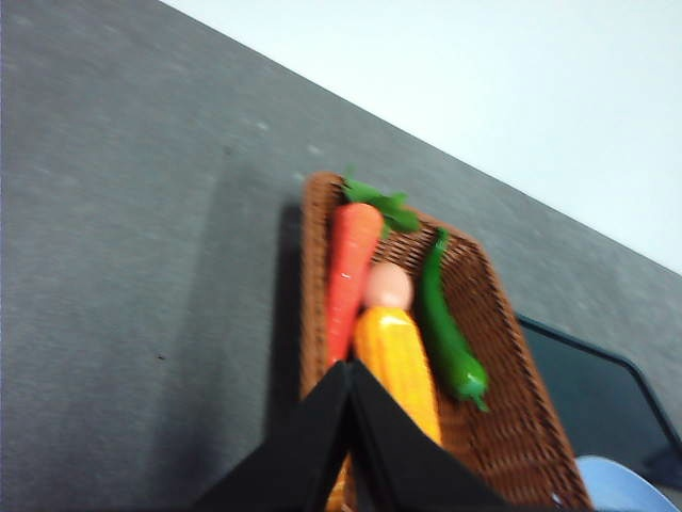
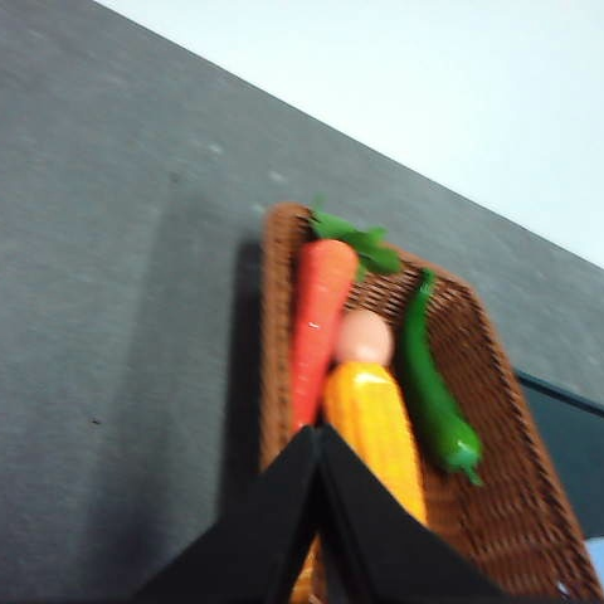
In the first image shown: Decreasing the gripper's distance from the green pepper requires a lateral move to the right.
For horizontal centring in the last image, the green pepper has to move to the left.
